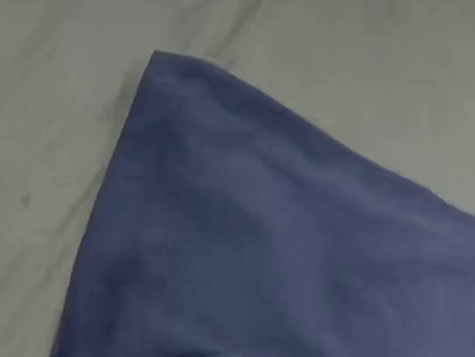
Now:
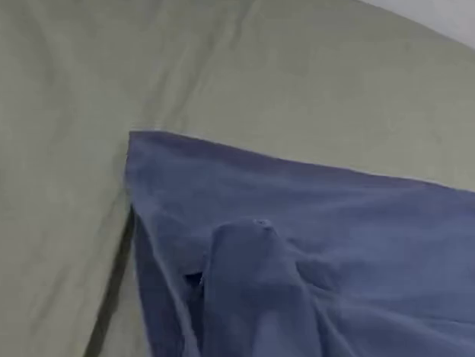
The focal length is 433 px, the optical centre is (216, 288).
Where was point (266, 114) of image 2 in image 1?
[339, 81]
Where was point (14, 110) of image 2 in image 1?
out of view
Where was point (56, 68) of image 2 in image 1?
out of view
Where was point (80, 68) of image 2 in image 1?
out of view
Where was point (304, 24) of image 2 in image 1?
out of view
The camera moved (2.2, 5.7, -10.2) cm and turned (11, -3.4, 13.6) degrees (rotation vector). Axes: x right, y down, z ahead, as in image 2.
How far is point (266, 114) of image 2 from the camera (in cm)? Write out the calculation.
Same point in image 1: (339, 81)
Lens distortion: too large to triangulate
Estimated depth ≈ 37.5 cm
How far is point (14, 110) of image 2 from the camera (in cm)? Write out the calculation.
Same point in image 1: out of view, so can't triangulate
Estimated depth ≈ 30.6 cm
